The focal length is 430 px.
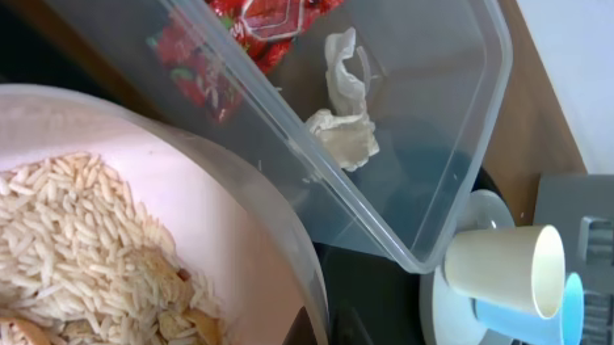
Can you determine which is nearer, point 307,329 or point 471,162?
point 307,329

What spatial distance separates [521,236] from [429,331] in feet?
0.358

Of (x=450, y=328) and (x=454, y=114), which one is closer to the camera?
(x=454, y=114)

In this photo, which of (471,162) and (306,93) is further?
(306,93)

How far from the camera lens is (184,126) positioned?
0.227m

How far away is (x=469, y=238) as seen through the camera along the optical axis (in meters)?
0.377

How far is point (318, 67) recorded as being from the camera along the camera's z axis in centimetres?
29.4

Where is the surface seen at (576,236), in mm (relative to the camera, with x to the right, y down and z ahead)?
(340, 81, 513)

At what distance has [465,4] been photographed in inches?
10.64

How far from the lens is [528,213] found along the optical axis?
548 millimetres

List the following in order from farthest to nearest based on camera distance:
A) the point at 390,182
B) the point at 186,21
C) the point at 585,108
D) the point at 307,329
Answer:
the point at 585,108, the point at 390,182, the point at 186,21, the point at 307,329

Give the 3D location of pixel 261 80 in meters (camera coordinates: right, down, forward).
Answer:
(-0.015, -0.030, 0.143)

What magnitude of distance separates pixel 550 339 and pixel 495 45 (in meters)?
0.262

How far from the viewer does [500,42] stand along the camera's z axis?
0.275 m

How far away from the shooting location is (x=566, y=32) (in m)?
0.561

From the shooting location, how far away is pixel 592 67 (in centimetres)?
58.7

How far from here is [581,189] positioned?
0.542m

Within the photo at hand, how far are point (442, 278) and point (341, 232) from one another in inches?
8.13

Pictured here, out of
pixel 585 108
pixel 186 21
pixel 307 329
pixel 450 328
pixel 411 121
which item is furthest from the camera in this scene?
pixel 585 108

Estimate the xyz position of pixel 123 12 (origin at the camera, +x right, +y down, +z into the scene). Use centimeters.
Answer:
(-8.7, -7.6, 20.7)

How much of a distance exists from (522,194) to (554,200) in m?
0.054

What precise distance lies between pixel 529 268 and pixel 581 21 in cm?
39.9

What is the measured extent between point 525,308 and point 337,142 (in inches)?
8.17
